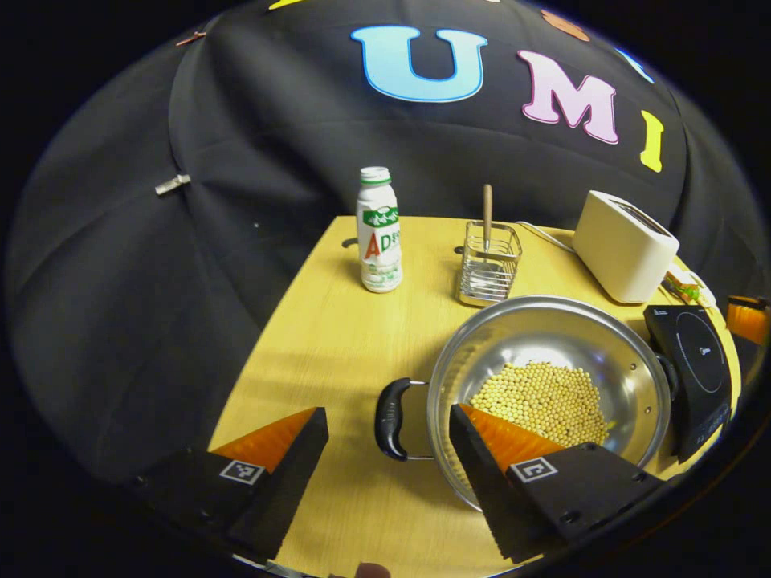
Prompt: When the pot at x=537, y=327 is moved to the bottle at x=377, y=199, does it go right or left in the photo?
Response: left

Prompt: The bottle at x=377, y=199 stays where it is. Does the pot at x=537, y=327 need to move up or down in the image to get there?
Response: up

Prompt: Does the bottle at x=377, y=199 measure narrower than 5 inches? Return a boolean.
Response: true

